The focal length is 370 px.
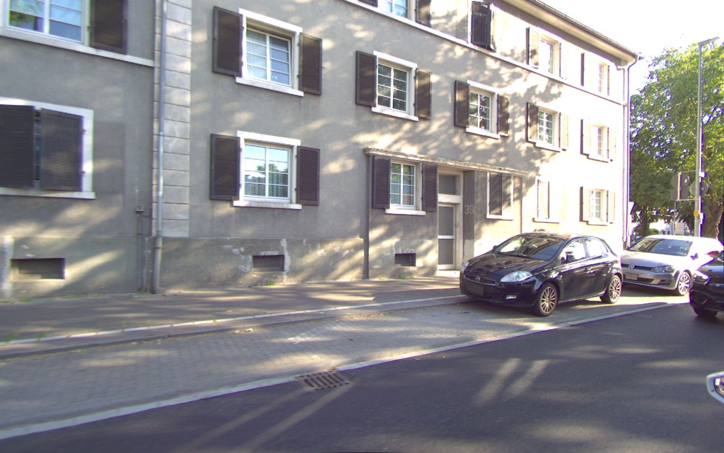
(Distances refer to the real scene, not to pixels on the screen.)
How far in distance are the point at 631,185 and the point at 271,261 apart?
3471 centimetres

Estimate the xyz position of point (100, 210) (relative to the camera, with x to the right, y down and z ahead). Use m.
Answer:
(-5.38, -0.36, 7.57)

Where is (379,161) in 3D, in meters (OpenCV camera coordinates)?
(0.42, -1.88, 10.65)

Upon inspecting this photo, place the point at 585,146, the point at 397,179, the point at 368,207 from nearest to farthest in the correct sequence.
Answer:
1. the point at 368,207
2. the point at 397,179
3. the point at 585,146

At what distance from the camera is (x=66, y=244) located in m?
7.26

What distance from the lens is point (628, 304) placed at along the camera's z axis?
7958 millimetres

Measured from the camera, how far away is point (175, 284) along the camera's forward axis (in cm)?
808

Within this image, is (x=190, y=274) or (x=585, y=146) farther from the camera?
(x=585, y=146)

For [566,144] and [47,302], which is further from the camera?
[566,144]

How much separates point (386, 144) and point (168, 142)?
579cm

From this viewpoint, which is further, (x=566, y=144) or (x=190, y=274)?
(x=566, y=144)

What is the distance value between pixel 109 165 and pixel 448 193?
9.48 m

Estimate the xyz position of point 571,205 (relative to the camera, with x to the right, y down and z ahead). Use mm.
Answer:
(8857, -984, 15934)

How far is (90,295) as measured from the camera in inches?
286

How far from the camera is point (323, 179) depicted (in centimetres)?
994

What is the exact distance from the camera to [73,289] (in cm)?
728

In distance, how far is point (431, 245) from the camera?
1175cm

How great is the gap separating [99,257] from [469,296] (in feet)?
25.1

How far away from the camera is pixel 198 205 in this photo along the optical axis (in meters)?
8.37

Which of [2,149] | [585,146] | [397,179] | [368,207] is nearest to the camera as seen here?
[2,149]

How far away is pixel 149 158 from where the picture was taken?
7879mm

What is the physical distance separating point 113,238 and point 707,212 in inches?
1891

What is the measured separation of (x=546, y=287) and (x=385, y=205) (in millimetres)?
5019
